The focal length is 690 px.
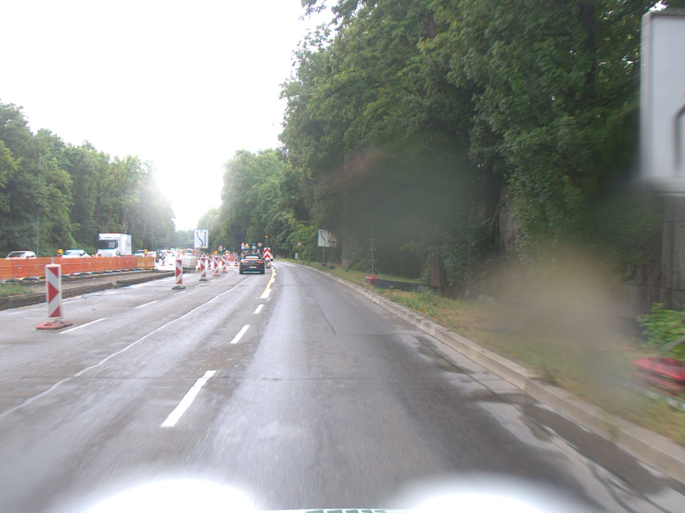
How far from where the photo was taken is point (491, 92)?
14.8 meters

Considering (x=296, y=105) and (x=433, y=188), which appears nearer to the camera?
(x=433, y=188)

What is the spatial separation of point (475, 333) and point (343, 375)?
162 inches

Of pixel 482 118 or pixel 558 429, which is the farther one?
pixel 482 118

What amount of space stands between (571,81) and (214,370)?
337 inches

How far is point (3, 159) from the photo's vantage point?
58975mm

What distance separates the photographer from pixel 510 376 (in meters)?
8.94

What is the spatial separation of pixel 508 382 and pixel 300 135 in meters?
53.0

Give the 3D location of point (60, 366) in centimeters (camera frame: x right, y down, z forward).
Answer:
(-379, 141, 925)

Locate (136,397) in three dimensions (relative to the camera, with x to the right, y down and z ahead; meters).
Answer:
(-2.24, 1.46, 7.51)

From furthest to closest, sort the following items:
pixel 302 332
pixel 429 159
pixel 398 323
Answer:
pixel 429 159, pixel 398 323, pixel 302 332

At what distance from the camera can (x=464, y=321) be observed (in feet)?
46.1

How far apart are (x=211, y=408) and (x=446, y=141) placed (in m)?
18.7

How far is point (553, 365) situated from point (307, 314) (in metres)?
9.64

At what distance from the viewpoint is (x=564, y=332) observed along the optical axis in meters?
13.8

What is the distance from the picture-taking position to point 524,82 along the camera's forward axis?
45.2 ft

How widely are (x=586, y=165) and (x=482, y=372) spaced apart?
697 cm

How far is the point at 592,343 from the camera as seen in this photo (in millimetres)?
11297

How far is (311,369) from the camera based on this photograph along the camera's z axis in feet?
31.1

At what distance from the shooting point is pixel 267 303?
21355 millimetres

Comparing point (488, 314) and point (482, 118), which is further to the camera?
point (482, 118)

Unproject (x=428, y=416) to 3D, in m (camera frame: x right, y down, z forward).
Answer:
(0.81, 1.44, 6.54)

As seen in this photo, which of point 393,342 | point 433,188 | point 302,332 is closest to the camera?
point 393,342
